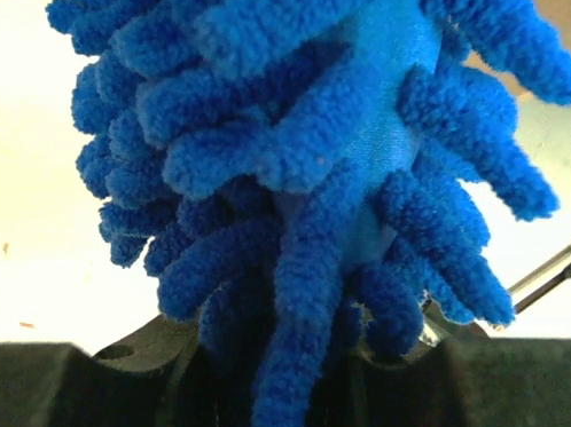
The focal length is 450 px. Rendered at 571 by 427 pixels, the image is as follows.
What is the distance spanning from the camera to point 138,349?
0.07 meters

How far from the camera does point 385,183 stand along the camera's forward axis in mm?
71

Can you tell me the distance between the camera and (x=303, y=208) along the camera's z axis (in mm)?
67

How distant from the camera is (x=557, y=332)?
45.6 centimetres

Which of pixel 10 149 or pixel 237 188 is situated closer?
pixel 237 188

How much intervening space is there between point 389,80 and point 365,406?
1.82 inches

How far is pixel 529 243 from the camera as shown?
471mm

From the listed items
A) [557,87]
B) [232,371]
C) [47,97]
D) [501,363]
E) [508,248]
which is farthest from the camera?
[508,248]

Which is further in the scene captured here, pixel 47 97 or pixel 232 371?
pixel 47 97

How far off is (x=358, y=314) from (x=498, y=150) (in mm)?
34

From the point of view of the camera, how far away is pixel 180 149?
0.213ft

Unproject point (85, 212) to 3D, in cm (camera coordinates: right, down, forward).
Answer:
(-14.8, -0.1, 32.8)

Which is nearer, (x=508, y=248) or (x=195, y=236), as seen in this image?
(x=195, y=236)

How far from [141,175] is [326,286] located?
1.48 inches

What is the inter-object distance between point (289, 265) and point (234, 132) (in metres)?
0.02

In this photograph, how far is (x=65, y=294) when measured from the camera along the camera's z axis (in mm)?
311

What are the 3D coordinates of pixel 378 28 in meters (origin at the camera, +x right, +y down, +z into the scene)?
(0.013, -0.026, 0.063)

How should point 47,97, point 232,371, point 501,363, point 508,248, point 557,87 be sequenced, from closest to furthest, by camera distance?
point 501,363, point 557,87, point 232,371, point 47,97, point 508,248

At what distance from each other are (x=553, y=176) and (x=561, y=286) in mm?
123

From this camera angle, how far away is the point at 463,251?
2.82 inches

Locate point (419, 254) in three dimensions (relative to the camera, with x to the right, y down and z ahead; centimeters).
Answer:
(2.2, 0.7, 7.5)

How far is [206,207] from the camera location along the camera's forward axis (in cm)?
7.6

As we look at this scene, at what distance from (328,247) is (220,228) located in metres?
0.02
